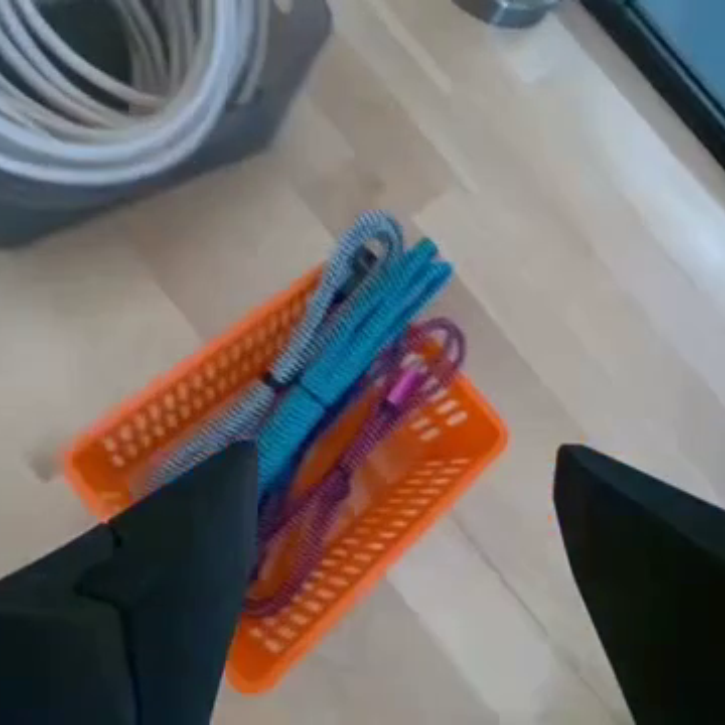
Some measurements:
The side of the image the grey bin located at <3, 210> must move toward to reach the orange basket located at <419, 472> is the right.
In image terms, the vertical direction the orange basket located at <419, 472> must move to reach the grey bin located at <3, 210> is up.
